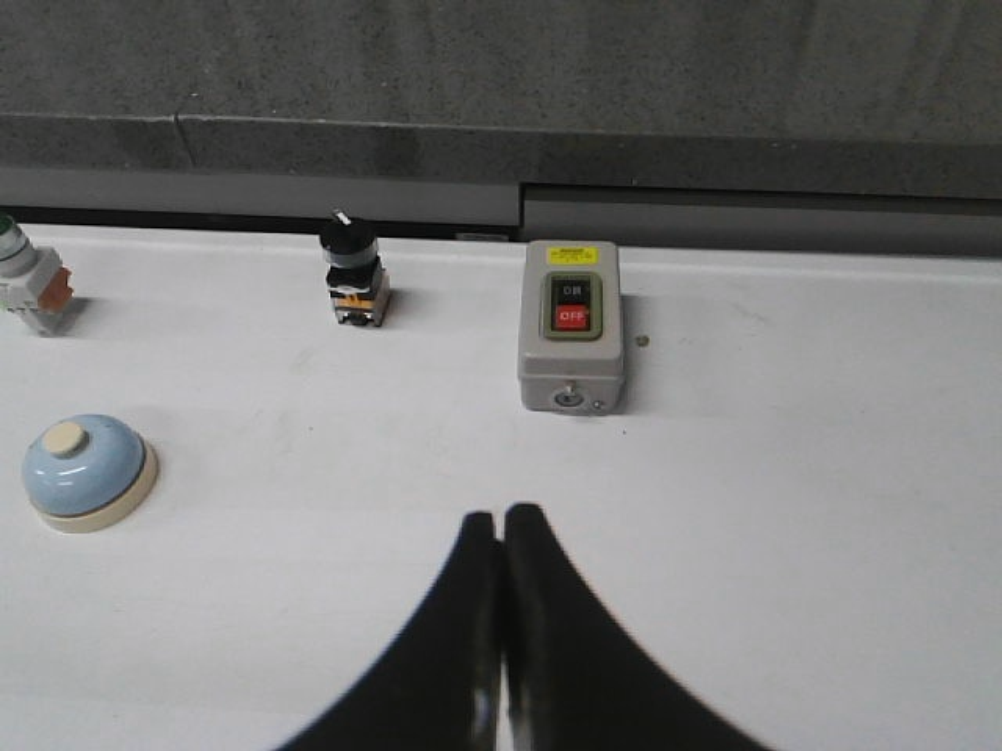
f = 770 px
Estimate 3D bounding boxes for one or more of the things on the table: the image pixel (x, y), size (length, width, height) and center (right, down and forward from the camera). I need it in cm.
- blue round button: [82, 463]; [5.4, 4.1, 4.2]; [-21.4, 5.1, 40.6] cm
- gray switch box: [570, 340]; [9.3, 5.7, 5.3]; [4.0, -2.7, 45.9] cm

